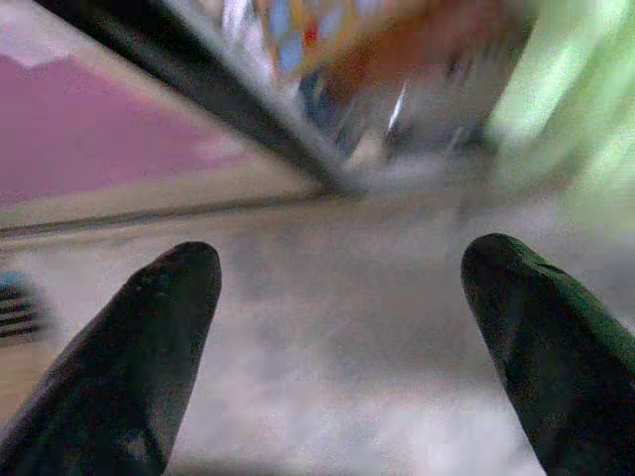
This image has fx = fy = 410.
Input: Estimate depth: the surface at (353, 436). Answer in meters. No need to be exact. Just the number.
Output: 0.64
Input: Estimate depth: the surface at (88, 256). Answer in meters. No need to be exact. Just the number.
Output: 0.84
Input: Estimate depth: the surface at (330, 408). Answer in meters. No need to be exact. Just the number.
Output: 0.65
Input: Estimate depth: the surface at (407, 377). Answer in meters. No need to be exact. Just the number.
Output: 0.61
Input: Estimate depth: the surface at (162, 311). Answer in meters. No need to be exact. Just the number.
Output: 0.07
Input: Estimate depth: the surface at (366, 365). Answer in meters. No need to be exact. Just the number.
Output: 0.63
